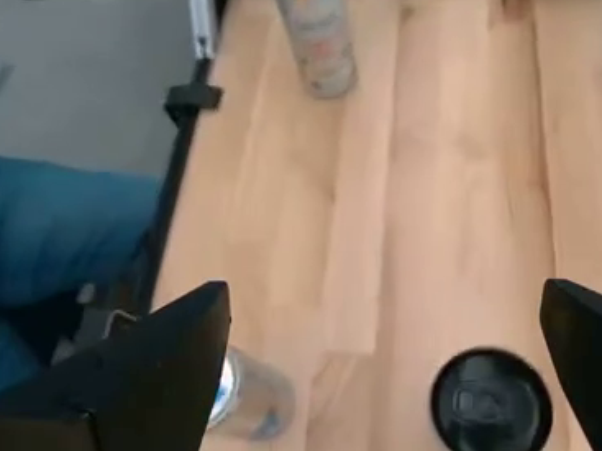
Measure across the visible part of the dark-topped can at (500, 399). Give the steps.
True span ≈ 5.3 cm
Edges: (450, 450), (533, 368)
Span in the image = √((533 - 450)² + (450 - 368)²) = 117 px
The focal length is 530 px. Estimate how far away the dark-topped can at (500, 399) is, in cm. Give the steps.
Distance = focal length · true span / span in the image = 530 · 5.3 / 117 = 24.0 cm
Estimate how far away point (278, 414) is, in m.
0.385
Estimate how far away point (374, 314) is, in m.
0.425
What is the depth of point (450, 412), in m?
0.239
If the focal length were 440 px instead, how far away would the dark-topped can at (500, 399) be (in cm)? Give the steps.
Distance = focal length · true span / span in the image = 440 · 5.3 / 117 = 19.9 cm
